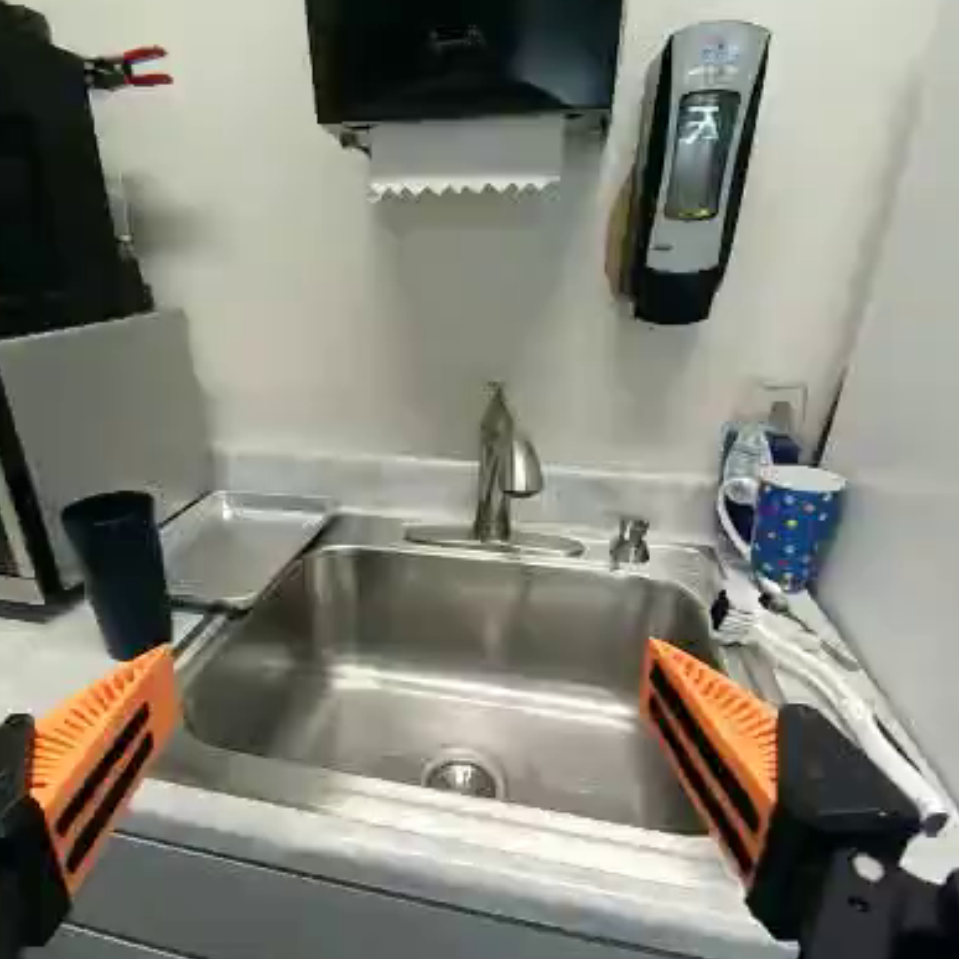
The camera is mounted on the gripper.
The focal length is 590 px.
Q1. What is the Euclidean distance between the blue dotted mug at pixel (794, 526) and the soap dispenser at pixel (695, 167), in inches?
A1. Approximately 16.7 inches.

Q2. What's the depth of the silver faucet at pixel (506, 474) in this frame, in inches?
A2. Approximately 30.8 inches.

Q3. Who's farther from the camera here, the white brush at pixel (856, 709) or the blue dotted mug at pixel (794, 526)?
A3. The blue dotted mug.

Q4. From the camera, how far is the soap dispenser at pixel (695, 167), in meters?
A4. Approximately 0.646 meters.

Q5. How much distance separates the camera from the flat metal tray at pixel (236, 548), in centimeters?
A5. Approximately 87.4 centimeters.

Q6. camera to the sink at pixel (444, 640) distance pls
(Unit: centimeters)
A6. Approximately 89.3 centimeters.

